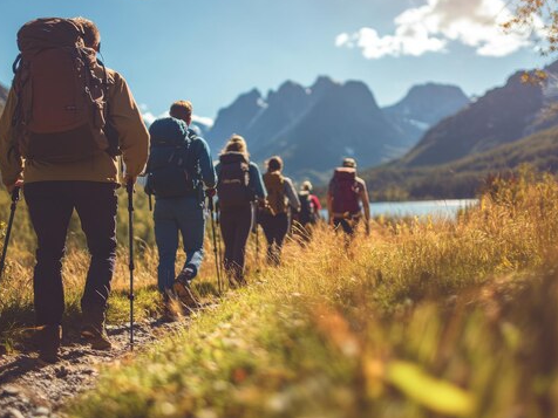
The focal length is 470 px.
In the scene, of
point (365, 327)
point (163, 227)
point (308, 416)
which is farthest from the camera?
point (163, 227)

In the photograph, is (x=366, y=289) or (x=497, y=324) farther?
(x=366, y=289)

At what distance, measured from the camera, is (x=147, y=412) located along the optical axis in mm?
2405

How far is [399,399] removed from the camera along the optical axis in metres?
1.53

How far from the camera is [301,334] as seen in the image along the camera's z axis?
254 cm

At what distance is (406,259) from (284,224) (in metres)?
6.51

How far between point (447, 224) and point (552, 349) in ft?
14.9

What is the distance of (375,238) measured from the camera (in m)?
7.81

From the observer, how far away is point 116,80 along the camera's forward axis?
15.4ft

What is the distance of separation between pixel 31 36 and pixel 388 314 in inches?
149

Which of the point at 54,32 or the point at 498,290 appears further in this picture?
the point at 54,32

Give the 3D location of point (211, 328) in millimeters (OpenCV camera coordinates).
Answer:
(-588, 1044, 4142)

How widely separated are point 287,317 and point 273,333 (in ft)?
1.16

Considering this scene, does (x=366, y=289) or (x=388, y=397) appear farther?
(x=366, y=289)

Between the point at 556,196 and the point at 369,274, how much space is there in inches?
171

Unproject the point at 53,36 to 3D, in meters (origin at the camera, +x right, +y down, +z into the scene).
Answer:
(-1.98, -1.51, 4.17)

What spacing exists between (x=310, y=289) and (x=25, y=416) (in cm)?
231

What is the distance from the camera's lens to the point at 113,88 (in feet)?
15.2

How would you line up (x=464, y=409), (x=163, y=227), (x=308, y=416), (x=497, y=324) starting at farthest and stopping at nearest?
(x=163, y=227), (x=497, y=324), (x=308, y=416), (x=464, y=409)

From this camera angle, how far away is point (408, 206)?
8703 millimetres

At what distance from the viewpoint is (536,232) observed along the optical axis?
177 inches

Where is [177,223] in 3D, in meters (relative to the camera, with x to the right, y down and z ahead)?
(-1.45, 0.20, 6.82)

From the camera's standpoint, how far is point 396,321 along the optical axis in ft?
8.02
